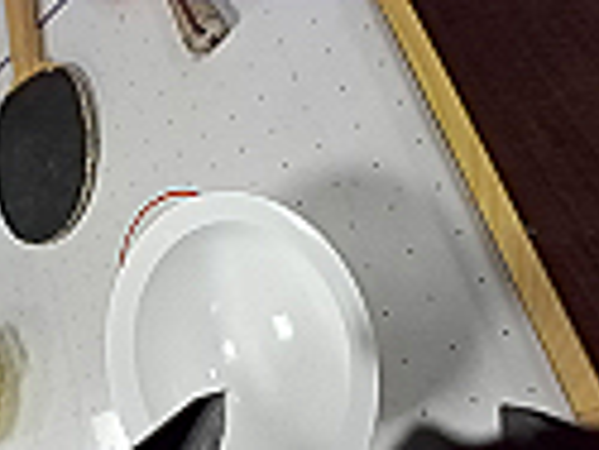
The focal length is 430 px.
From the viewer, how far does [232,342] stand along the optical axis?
244 millimetres

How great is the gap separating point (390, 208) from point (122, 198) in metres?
0.206

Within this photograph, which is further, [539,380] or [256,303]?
[256,303]

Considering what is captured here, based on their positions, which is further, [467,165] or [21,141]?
[21,141]

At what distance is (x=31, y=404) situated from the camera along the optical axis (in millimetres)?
373

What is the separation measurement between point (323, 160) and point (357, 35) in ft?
0.229

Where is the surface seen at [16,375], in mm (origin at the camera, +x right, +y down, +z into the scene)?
(-253, 136, 388)

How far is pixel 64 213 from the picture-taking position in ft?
1.164

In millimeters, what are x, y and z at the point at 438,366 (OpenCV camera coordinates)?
(66, 68, 207)

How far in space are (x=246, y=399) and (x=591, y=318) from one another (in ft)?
2.599

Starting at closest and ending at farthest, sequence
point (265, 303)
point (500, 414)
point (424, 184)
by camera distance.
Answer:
point (500, 414)
point (424, 184)
point (265, 303)

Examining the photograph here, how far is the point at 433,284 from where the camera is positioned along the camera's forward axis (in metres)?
0.208

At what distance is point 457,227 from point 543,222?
0.747 metres

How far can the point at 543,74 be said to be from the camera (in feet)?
2.794

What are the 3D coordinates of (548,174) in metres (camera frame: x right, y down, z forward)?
(0.483, -0.098, 0.838)

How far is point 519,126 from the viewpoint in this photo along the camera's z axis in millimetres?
868

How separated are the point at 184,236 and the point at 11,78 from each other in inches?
13.50

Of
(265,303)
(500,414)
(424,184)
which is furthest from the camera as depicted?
(265,303)

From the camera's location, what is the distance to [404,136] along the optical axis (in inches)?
8.63

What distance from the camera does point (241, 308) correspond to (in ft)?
0.797

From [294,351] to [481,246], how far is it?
0.110m

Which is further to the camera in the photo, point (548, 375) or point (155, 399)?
point (155, 399)

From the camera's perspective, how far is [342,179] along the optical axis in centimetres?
23.5
